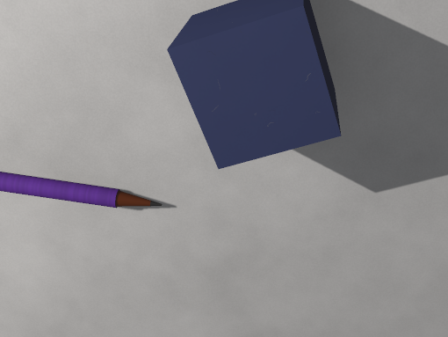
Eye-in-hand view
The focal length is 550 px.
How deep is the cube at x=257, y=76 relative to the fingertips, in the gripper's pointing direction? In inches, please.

~4.4 inches

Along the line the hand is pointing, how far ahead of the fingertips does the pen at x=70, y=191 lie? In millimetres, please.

~156 millimetres

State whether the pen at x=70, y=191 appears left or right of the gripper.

left

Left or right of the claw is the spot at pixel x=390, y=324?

right

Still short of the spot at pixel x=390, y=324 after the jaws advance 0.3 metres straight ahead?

no

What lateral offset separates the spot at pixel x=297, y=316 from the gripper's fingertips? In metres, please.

0.016 metres right

